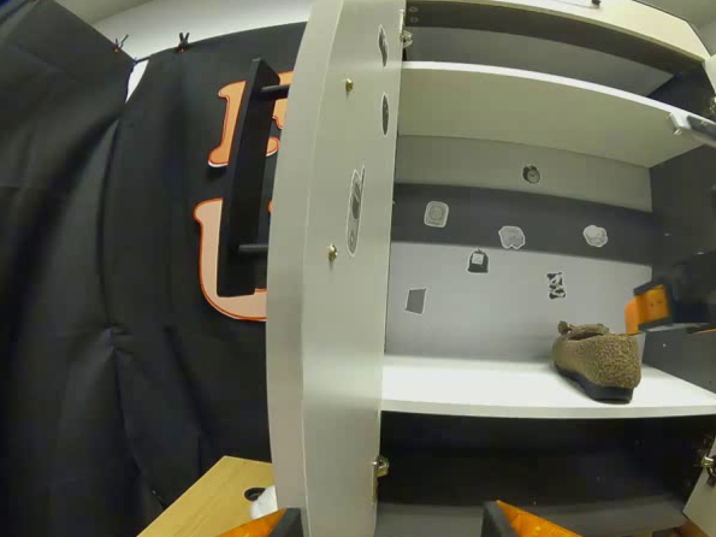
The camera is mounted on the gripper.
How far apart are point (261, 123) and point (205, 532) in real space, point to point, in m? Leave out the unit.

0.656

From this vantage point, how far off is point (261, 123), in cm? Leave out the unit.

18.7

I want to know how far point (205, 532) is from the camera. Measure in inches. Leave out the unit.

17.9

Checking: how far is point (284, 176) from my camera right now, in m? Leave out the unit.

0.137

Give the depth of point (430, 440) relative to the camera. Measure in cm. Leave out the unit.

61.0

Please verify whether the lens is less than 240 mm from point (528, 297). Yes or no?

no

